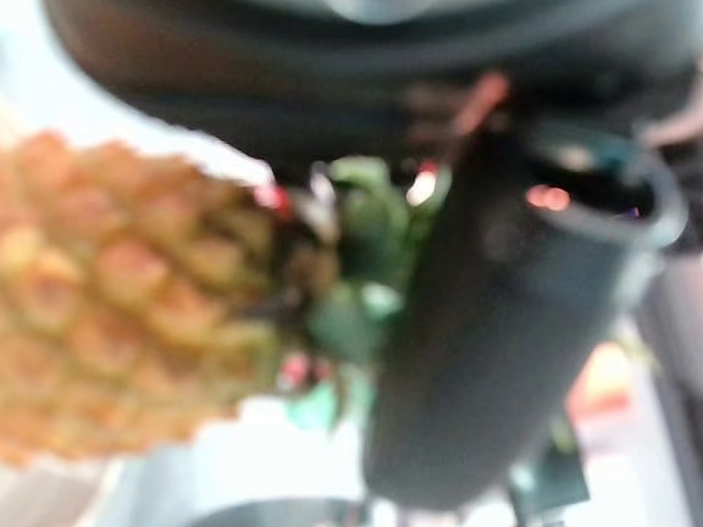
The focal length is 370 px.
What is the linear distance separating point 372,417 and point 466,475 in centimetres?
2.1

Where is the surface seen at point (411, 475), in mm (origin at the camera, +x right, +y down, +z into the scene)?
(12, 43, 72)

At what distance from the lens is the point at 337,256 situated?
0.101 metres

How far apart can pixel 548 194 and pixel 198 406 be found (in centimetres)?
8.9

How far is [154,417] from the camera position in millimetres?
91

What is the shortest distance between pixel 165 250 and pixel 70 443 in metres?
0.053

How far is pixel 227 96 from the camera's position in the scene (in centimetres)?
5.6

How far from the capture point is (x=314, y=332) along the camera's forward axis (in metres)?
0.094

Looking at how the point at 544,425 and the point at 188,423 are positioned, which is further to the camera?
the point at 188,423

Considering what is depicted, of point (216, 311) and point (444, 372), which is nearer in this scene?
point (444, 372)

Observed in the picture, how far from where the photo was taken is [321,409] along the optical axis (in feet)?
0.301

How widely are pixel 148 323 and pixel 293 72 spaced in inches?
2.44

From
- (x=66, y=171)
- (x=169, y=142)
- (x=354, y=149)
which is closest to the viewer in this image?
(x=354, y=149)

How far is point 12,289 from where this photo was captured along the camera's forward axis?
0.257 ft

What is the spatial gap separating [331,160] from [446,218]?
24mm

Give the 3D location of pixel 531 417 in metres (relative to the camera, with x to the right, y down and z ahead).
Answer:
(0.031, 0.026, 0.060)

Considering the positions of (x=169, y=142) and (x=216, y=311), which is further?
(x=169, y=142)

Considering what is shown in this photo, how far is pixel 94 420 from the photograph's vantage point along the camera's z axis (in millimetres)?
88

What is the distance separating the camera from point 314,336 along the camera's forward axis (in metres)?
0.095

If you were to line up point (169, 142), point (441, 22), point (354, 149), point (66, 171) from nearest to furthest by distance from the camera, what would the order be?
point (441, 22) < point (354, 149) < point (66, 171) < point (169, 142)

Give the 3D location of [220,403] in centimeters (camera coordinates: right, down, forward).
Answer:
(-3.2, 3.5, 9.2)

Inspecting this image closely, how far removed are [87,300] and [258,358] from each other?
0.037 metres

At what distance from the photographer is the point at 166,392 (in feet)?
0.283
